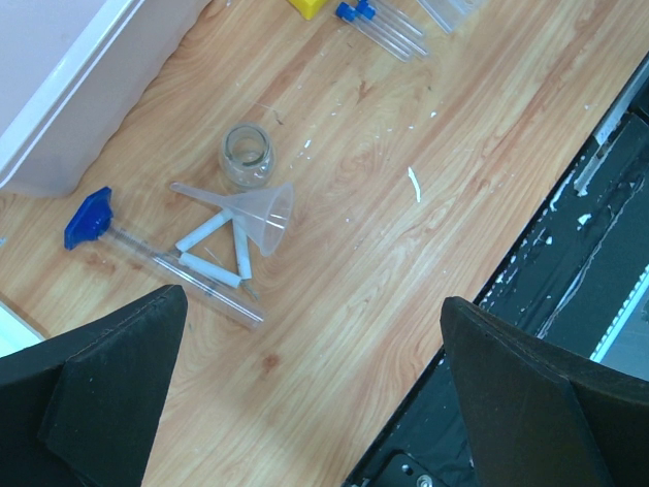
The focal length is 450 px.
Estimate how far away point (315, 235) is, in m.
0.40
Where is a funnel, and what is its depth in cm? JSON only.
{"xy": [261, 207], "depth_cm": 35.5}
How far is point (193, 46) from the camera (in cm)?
40.3
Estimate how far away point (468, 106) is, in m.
0.43
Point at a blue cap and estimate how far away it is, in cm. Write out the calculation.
Location: (88, 226)
Opposite edges: (72, 249), (111, 192)
Size in the image = sqrt((111 - 72)**2 + (249 - 192)**2) = 69 px
True size ~ 5.5 cm
Depth = focal length * true size / size in the image = 450 * 5.5 / 69 = 35.9 cm
